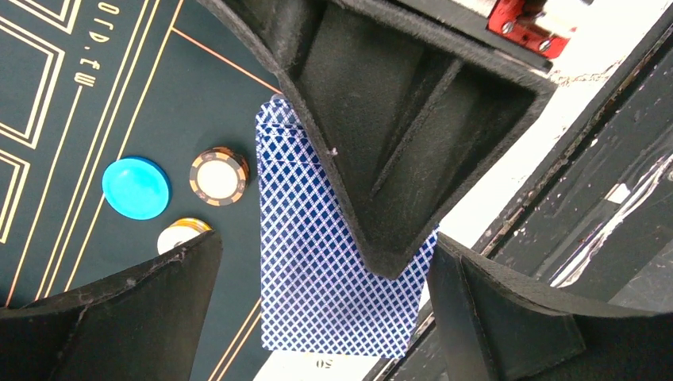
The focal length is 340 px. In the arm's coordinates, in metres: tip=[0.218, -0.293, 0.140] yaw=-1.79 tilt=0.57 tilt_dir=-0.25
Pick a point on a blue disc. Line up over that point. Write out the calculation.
Blue disc: at (136, 186)
Spot straight below the gripper: (323, 237)
Offset right in the image ≈ -0.145 m
Offset up in the image ≈ -0.011 m, after correcting for the viewing angle (in raw pixels, the point is above the landing spot)
Image right, in the arm's axes = (cos(yaw), sin(yaw)) = (cos(-1.79), sin(-1.79)) = (-0.217, -0.976)
Image up, in the arm's axes = (-sin(yaw), cos(yaw)) = (0.976, -0.217)
Move = offset right * image right + offset up * image up = -0.145 * (-0.217, -0.976) + (-0.011) * (0.976, -0.217) = (0.021, 0.144) m
Goal = tip + move = (0.218, -0.293) + (0.021, 0.144) = (0.239, -0.149) m
Length of the move = sqrt(0.021^2 + 0.144^2) = 0.146 m
Lined up already (within 0.02 m)? 0.146 >= 0.02, so no
